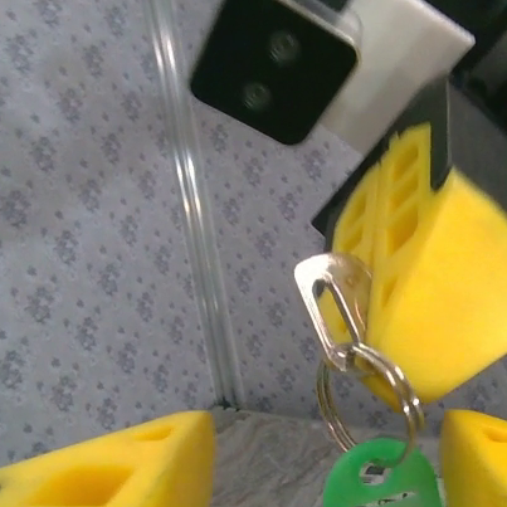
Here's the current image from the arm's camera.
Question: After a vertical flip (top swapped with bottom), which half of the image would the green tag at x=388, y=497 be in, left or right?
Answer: Right.

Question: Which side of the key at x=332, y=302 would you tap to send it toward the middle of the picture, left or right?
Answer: Right.

